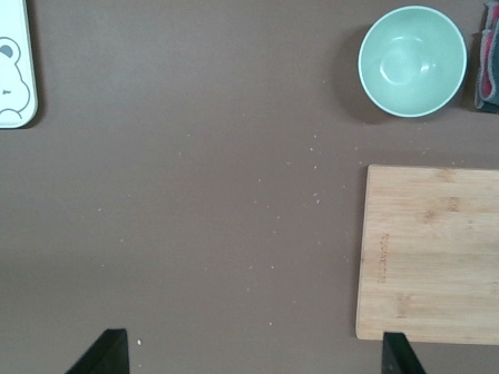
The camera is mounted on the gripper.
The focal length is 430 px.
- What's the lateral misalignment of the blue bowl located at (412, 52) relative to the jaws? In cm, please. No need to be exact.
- right: 16 centimetres
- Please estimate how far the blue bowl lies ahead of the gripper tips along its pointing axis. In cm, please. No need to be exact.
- 37 centimetres
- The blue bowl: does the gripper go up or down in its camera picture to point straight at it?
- up
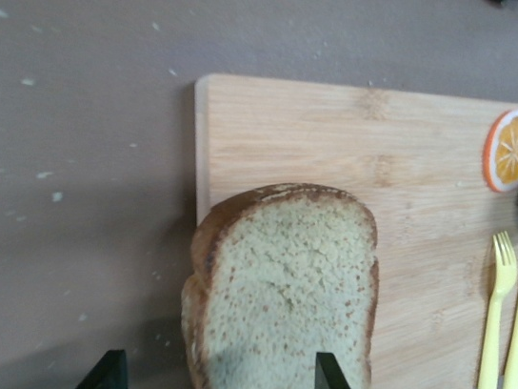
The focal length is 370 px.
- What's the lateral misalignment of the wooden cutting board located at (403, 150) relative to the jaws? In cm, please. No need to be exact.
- right: 10 centimetres
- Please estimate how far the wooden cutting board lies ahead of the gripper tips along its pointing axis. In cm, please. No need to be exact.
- 7 centimetres
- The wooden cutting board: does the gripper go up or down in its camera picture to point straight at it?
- up
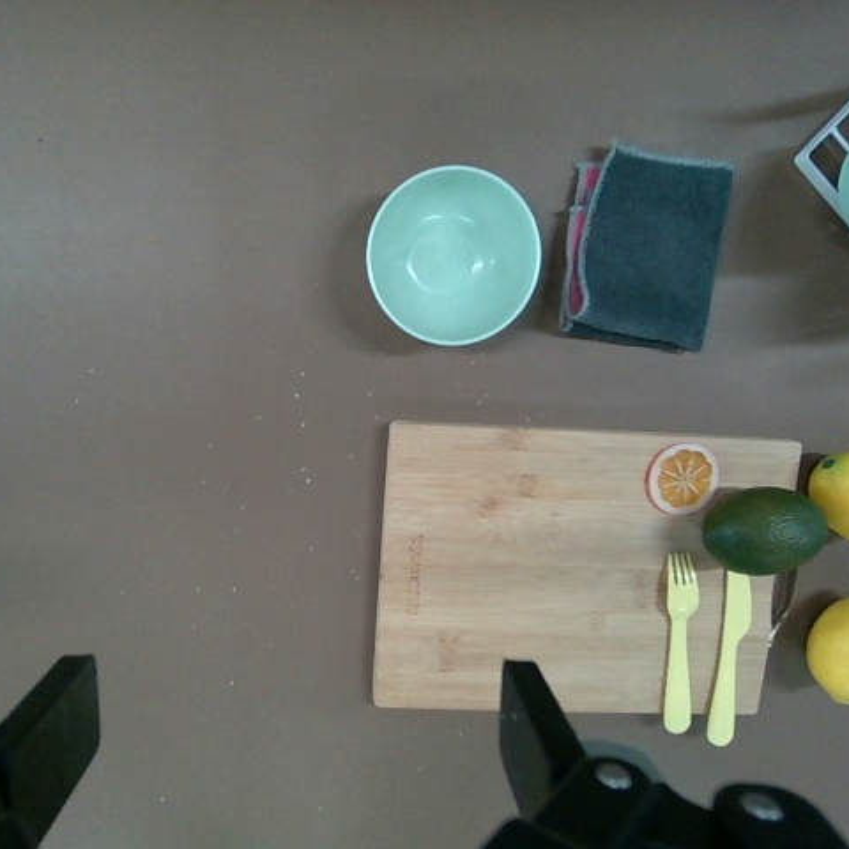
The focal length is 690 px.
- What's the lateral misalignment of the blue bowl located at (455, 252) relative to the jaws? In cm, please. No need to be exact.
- right: 9 centimetres
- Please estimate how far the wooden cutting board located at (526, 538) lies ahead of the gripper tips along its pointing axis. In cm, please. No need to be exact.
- 37 centimetres
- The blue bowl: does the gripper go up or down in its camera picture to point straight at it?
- up
